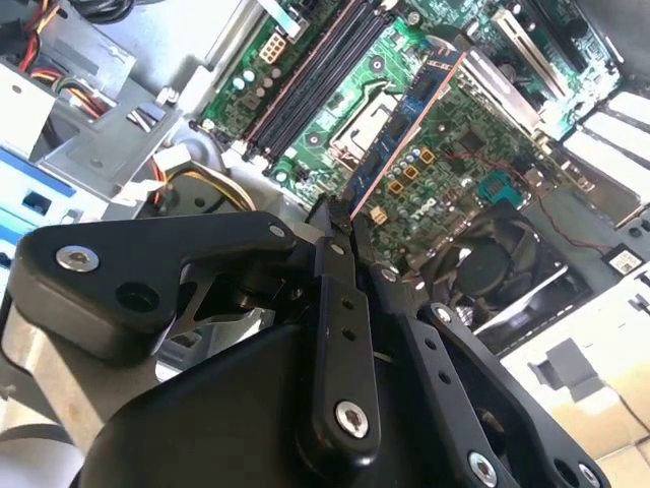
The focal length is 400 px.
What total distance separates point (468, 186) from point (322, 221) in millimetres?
256

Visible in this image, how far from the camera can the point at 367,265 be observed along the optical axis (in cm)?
12.7

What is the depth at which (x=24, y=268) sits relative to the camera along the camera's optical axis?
64 millimetres

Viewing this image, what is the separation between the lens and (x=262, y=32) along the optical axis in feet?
0.932

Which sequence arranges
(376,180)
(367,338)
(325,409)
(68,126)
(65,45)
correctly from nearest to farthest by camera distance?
1. (325,409)
2. (367,338)
3. (376,180)
4. (68,126)
5. (65,45)

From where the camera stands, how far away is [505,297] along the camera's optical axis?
0.267 metres

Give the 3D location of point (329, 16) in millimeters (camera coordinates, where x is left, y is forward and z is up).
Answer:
(-4, 281, 160)

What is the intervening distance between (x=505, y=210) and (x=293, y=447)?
0.289m

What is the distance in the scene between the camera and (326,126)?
1.071ft

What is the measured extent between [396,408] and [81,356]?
5.7 cm

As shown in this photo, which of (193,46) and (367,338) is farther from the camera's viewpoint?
(193,46)

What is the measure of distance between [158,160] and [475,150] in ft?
0.854

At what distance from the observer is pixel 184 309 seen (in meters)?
0.092

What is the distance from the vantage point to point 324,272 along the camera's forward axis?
107mm

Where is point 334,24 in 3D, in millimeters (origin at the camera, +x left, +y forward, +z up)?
(-7, 277, 151)

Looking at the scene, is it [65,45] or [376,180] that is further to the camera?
[65,45]

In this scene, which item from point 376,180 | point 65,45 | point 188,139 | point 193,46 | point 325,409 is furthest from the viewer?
point 188,139

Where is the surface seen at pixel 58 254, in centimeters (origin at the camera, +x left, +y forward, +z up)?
(4.6, 6.8, -0.2)

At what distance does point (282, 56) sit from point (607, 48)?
0.248 metres

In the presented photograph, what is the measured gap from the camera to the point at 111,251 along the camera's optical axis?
7.5cm

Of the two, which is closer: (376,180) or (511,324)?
(376,180)

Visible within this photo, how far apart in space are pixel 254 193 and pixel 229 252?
28.0cm

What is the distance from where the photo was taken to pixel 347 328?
8.4cm
